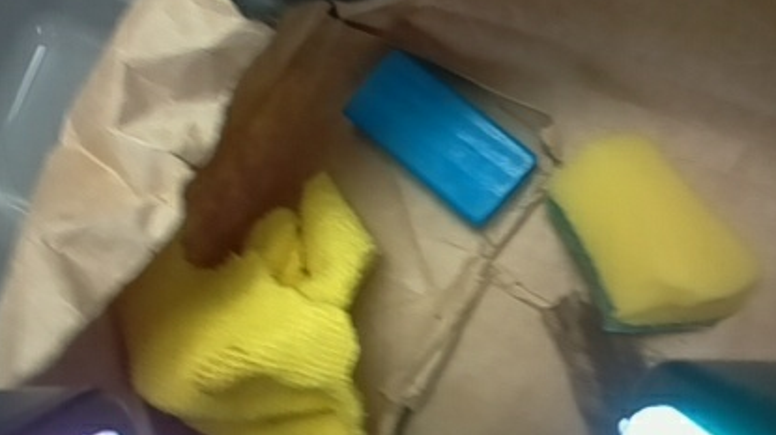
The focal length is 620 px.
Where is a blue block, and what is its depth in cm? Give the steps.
Location: (438, 137)
Edge pixels: (368, 77), (510, 195)
Apparent size = sqrt((510 - 368)^2 + (195 - 77)^2) = 185 px
Real size ≈ 6.2 cm
Depth = focal length * real size / apparent size = 620 * 6.2 / 185 = 20.8 cm
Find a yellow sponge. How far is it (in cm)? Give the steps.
Location: (647, 236)
Edge pixels: (580, 268), (707, 205)
Apparent size = sqrt((707 - 580)^2 + (268 - 205)^2) = 142 px
Real size ≈ 3.9 cm
Depth = focal length * real size / apparent size = 620 * 3.9 / 142 = 17.0 cm
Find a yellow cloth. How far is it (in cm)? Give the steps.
Location: (260, 329)
Edge pixels: (125, 341), (349, 310)
Apparent size = sqrt((349 - 125)^2 + (341 - 310)^2) = 226 px
Real size ≈ 6.3 cm
Depth = focal length * real size / apparent size = 620 * 6.3 / 226 = 17.3 cm
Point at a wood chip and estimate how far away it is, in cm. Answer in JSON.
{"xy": [591, 364], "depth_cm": 18.2}
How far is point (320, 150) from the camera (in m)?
0.226
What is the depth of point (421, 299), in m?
0.210
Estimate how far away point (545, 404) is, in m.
0.196
